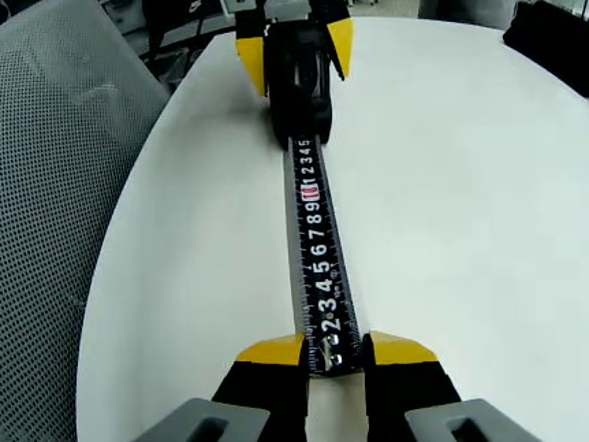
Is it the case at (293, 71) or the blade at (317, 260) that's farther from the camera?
I'd go with the case.

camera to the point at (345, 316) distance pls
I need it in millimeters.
The camera is 126 mm from the point at (345, 316).

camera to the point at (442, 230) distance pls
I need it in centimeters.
15.7 cm.

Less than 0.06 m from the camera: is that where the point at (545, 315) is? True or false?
False

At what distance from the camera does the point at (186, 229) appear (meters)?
The camera is 0.181 m from the point at (186, 229).

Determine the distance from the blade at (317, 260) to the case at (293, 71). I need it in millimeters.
123 mm

